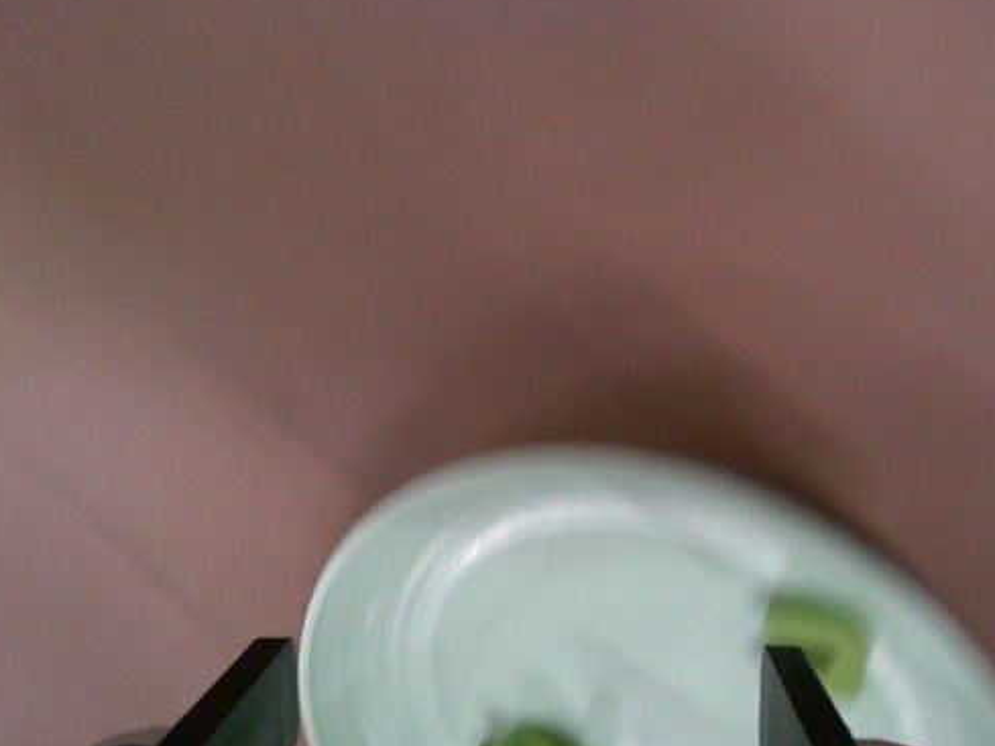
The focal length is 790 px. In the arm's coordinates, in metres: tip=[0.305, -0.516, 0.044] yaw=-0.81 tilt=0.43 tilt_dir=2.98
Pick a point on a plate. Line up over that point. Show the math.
Plate: at (580, 590)
Going straight down, the gripper lands at: (595, 575)
Offset right in the image ≈ -0.004 m
Offset up in the image ≈ -0.006 m
Image right, in the arm's axes = (cos(yaw), sin(yaw)) = (cos(-0.81), sin(-0.81)) = (0.689, -0.724)
Image up, in the arm's axes = (-sin(yaw), cos(yaw)) = (0.724, 0.689)
Move = offset right · image right + offset up · image up = -0.004 · (0.689, -0.724) + (-0.006) · (0.724, 0.689) = (-0.007, -0.001) m
Target = tip + move = (0.305, -0.516) + (-0.007, -0.001) = (0.298, -0.517) m
Length of the move = √((-0.007)² + (-0.001)²) = 0.007 m
Lined up before moving (within 0.02 m)? 0.007 < 0.02, so yes
